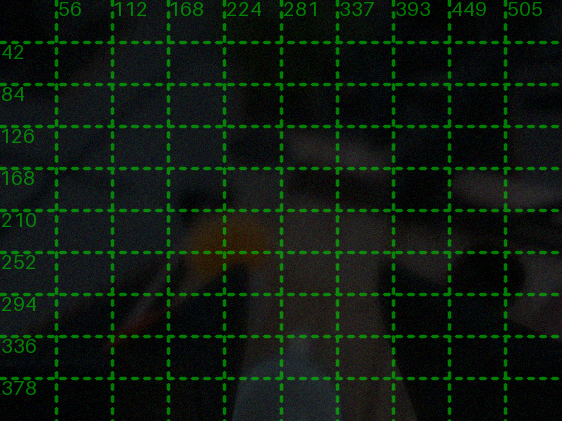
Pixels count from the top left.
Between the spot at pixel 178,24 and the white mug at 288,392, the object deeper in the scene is the spot at pixel 178,24.
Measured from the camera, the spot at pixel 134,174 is 2.20 m away.
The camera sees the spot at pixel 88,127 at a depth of 2.52 m.
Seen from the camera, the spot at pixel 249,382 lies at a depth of 0.28 m.
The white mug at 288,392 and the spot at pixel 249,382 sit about 0.03 m from each other.
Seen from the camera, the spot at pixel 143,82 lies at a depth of 2.94 m.
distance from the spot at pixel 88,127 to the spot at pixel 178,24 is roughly 1.72 m
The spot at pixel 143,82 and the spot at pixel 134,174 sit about 1.10 m from each other.
